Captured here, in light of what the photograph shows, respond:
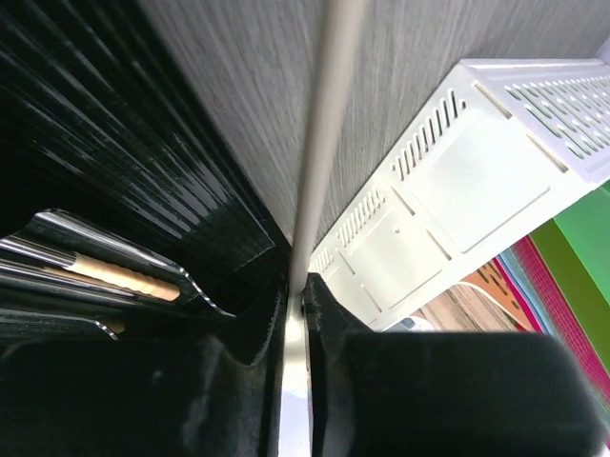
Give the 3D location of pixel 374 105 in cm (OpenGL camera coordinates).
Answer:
(3.2, 6.0, -17.8)

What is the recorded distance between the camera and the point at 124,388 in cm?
3.2

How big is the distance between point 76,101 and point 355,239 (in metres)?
0.218

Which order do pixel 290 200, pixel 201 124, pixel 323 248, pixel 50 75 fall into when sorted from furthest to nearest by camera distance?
pixel 323 248 > pixel 290 200 > pixel 201 124 > pixel 50 75

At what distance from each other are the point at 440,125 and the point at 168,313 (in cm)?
18.9

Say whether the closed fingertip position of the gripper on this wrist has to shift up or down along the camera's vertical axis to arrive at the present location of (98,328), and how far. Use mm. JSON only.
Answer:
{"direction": "down", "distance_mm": 31}

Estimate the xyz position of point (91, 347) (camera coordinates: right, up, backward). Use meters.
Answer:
(-0.020, -0.011, -0.034)

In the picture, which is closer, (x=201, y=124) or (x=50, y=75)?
(x=50, y=75)

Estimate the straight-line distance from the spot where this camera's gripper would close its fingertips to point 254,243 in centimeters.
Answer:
8.0

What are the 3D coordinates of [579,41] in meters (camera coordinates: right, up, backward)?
(0.198, 0.137, -0.268)

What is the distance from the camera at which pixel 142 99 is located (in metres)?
0.101

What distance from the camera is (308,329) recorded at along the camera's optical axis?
3.51 inches

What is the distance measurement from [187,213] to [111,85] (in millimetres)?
70

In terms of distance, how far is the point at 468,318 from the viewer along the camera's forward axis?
364mm

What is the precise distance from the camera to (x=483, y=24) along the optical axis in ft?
0.568

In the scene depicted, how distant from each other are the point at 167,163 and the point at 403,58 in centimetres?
10.8

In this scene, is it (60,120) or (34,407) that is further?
(60,120)

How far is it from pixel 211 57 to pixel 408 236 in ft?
0.579

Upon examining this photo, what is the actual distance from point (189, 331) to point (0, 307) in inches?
4.81

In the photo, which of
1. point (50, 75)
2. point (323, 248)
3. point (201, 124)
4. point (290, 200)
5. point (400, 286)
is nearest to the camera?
point (50, 75)

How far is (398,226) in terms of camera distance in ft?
0.813

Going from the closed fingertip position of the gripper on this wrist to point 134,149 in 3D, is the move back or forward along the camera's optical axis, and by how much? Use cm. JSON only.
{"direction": "back", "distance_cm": 3.7}

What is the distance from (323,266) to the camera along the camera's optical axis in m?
0.325

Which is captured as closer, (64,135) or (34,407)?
(34,407)

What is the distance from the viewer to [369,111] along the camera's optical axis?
181 mm

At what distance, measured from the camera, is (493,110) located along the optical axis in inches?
7.19

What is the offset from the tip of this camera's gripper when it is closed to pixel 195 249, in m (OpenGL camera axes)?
(-0.050, 0.009, -0.034)
